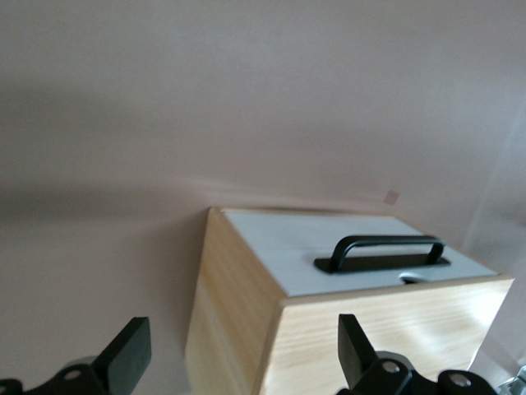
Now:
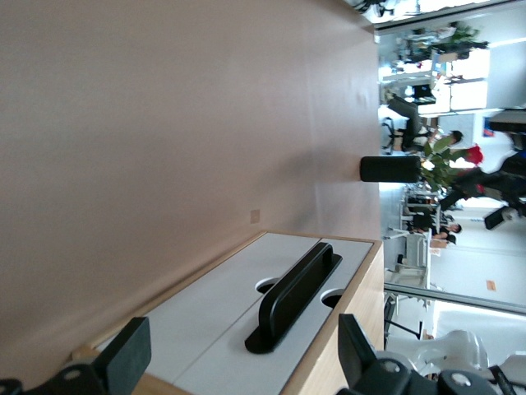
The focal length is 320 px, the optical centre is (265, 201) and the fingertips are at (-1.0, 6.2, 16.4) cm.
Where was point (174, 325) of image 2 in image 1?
[276, 228]
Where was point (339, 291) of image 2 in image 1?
[421, 279]
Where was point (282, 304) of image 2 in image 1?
[363, 258]
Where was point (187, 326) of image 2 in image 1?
[284, 232]
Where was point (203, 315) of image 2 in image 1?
[299, 233]
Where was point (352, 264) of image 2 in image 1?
[456, 273]
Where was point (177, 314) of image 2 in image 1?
[283, 224]
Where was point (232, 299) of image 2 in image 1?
[327, 238]
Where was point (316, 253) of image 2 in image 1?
[419, 242]
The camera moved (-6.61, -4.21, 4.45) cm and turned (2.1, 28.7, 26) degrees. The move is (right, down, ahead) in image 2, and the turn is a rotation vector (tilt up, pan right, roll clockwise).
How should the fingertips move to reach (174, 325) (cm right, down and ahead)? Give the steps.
In image 1: (276, 228)
Lens distortion: small
With the camera's turn undone = (276, 228) rotated by (-2.1, -28.7, -26) degrees = (126, 274)
Disparity in y = 274 - 325 = -51 px
Pixels from centre = 274 - 201 = 73 px
Depth = (focal length * move down - pixels from centre * move ahead) / disparity = (320 * (-4.21) - 73 * 4.45) / (-51) = (-1347.2 - 324.85) / (-51) = -1672.05 / (-51) = 32.8 cm
Right of the camera ≈ -9.4 cm
Down from the camera ≈ 12.9 cm
From the fingertips = (right, down, depth) - fingertips = (-9.4, 12.9, 32.8) - (-1.0, 6.2, 16.4) = (-8.4, 6.7, 16.4) cm
Would closing now pinch that exact spot? no
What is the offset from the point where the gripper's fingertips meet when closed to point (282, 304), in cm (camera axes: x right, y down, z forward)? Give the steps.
In image 1: (363, 258)
Lens distortion: small
With the camera's turn undone = (363, 258) rotated by (-2.1, -28.7, -26) degrees = (222, 256)
Disparity in x = 222 - 282 = -60 px
Pixels from centre = 222 - 265 = -43 px
Depth = (focal length * move right - pixels from centre * move ahead) / disparity = (320 * (-6.61) - (-43) * 4.45) / (-60) = (-2115.2 - (-191.35)) / (-60) = -1923.85 / (-60) = 32.1 cm
Right of the camera = (x - centre x) * depth / focal length = (282 - 265) * 32.1 / 320 = 1.7 cm
Down from the camera = (y - centre y) * depth / focal length = (304 - 201) * 32.1 / 320 = 10.3 cm
From the fingertips = (right, down, depth) - fingertips = (1.7, 10.3, 32.1) - (-1.0, 6.2, 16.4) = (2.7, 4.1, 15.7) cm
Would closing now pinch that exact spot? no
